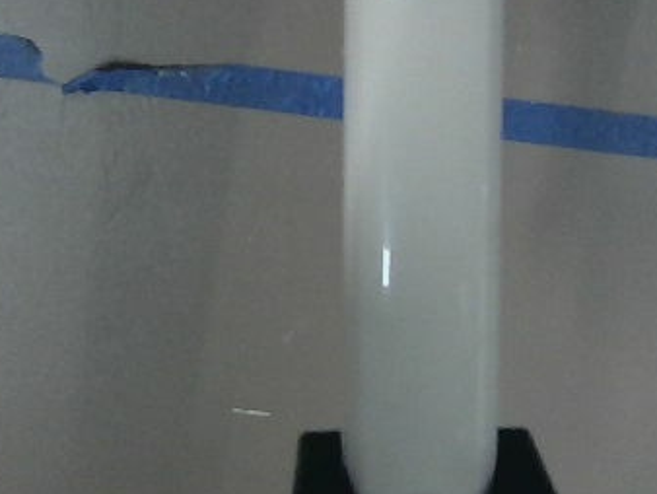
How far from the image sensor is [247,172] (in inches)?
8.00

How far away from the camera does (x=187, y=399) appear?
0.236 metres

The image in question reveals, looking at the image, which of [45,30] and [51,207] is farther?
[51,207]

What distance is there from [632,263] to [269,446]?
0.342ft

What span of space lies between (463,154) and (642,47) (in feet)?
0.273

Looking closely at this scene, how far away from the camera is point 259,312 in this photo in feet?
0.728

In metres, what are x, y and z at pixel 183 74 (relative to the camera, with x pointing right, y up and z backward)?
(-0.031, 0.037, -0.192)

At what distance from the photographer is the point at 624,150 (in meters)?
0.197

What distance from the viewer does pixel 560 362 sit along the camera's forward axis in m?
0.227

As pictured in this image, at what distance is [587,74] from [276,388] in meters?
0.109

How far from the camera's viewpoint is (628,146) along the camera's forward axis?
0.645 feet

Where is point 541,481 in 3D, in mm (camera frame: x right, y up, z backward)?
(32, -35, -141)

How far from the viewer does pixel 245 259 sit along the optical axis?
0.705ft

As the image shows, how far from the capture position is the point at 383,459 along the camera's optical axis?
5.31 inches

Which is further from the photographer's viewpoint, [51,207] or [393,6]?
[51,207]

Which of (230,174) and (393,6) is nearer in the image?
(393,6)

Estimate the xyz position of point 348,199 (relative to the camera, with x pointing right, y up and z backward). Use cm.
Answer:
(0.3, 0.7, -13.0)

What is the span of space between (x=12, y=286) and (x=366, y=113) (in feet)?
0.425

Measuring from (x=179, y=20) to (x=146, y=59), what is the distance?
1.2cm

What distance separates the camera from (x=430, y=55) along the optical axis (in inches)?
4.69

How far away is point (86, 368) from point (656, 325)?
141 millimetres

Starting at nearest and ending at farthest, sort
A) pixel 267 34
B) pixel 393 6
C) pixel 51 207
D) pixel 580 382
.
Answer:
pixel 393 6
pixel 267 34
pixel 51 207
pixel 580 382

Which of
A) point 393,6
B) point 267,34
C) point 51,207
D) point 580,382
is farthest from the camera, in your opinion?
point 580,382
